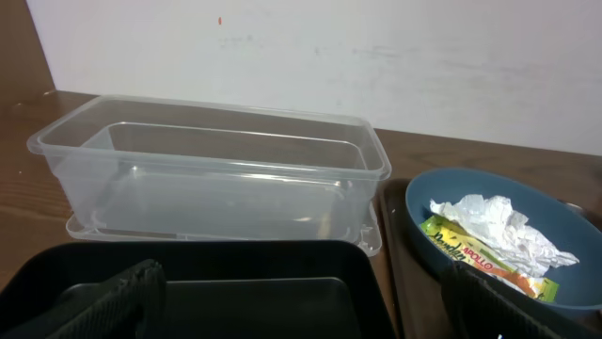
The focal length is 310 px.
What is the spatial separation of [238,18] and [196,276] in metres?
0.435

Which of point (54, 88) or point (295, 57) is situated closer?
point (295, 57)

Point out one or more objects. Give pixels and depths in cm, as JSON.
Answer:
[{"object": "tissue", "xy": [494, 226], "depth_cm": 33.8}, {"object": "wrapper", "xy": [480, 256], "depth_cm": 31.1}]

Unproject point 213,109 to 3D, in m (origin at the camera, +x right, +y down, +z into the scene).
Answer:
(-0.109, -0.073, 0.371)

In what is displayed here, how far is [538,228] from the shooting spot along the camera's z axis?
353 millimetres

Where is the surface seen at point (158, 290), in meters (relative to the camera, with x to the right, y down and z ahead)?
(-0.044, 0.036, 0.092)

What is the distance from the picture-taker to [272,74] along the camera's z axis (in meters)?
0.566

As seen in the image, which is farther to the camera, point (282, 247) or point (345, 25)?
point (345, 25)

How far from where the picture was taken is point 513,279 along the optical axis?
0.277m

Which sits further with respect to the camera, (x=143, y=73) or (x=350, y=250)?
(x=143, y=73)

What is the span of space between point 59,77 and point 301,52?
48.5 cm

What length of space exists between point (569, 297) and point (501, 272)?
5.8cm

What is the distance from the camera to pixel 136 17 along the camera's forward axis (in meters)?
0.535

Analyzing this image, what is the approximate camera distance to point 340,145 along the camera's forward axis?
387 millimetres

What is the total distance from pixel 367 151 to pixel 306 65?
285mm

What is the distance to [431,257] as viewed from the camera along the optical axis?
294 mm

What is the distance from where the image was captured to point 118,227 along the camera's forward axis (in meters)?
0.310

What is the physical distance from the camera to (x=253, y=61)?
55.6 centimetres
